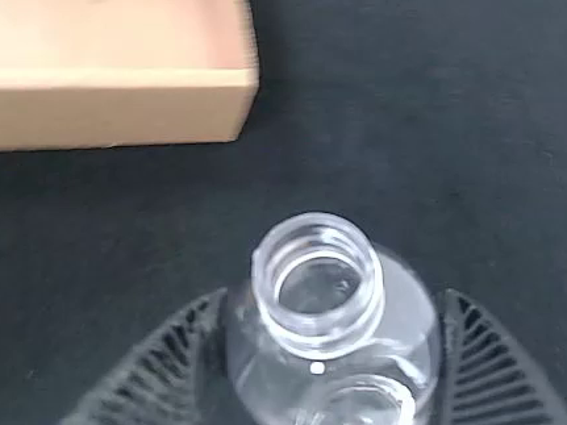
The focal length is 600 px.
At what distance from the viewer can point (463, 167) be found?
29.3 cm

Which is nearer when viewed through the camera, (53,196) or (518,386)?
(518,386)

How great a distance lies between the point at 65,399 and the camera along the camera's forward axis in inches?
9.08

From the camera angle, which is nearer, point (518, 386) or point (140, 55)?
point (518, 386)

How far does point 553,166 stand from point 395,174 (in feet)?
0.295

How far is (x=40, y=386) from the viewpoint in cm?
23.0

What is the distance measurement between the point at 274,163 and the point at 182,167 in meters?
0.041

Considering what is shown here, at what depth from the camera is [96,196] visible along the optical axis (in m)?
0.252

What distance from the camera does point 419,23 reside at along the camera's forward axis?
310mm

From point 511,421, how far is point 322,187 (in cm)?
18.9

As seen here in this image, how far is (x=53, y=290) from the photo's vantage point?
239 mm

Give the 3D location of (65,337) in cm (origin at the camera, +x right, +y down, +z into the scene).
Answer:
(-8.3, 4.8, 23.6)

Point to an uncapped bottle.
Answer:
(333,350)

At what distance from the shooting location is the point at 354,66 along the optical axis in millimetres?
294

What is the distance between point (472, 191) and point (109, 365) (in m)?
0.183

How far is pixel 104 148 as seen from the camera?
0.257 metres

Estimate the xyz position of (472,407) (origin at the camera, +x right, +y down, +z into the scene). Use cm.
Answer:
(3.1, 3.1, 9.5)
